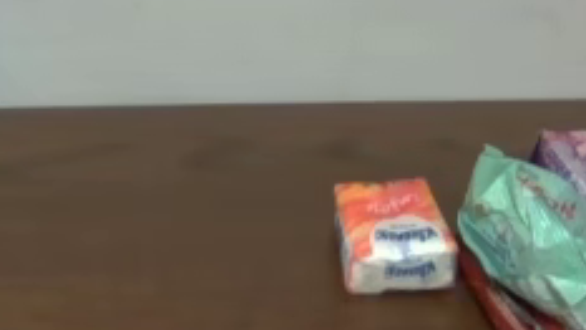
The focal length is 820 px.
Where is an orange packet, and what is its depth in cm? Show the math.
Position in the image: (391, 238)
Opposite edges: (341, 239), (452, 233)
Span in pixels = √((452 − 341)² + (239 − 233)²) = 111 px
True span ≈ 5.3 cm
Depth = focal length × true span / span in pixels = 820 × 5.3 / 111 = 39.2 cm
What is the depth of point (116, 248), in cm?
45.4
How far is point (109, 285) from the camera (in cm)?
42.3
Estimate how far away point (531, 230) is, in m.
0.35
